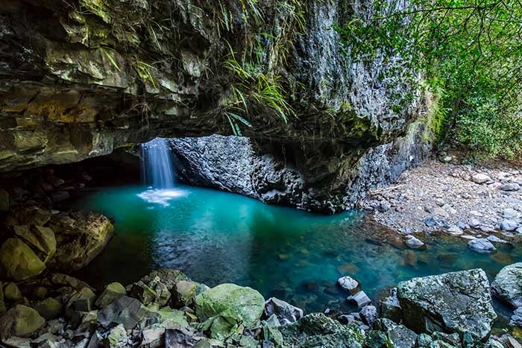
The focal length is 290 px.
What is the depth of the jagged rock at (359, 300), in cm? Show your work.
Endpoints: (349, 302), (366, 294)
Actual size ≈ 26.5 cm
Size in the image = √((366 − 349)² + (302 − 294)²) = 19 px
Depth = focal length × actual size ÷ size in the image = 290 × 26.5 ÷ 19 = 404.5 cm
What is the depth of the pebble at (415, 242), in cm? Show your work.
Endpoints: (406, 236), (423, 247)
Actual size ≈ 42.9 cm
Size in the image = √((423 − 406)² + (247 − 236)²) = 20 px
Depth = focal length × actual size ÷ size in the image = 290 × 42.9 ÷ 20 = 622.0 cm
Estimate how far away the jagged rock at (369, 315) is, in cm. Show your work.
Endpoints: (370, 304), (370, 326)
Actual size ≈ 29.0 cm
Size in the image = 326 − 304 = 22 px
Depth = focal length × actual size ÷ size in the image = 290 × 29.0 ÷ 22 = 382.3 cm
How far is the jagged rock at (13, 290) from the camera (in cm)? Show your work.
Endpoints: (3, 292), (20, 292)
Actual size ≈ 21.0 cm
Size in the image = 20 − 3 = 17 px
Depth = focal length × actual size ÷ size in the image = 290 × 21.0 ÷ 17 = 358.2 cm
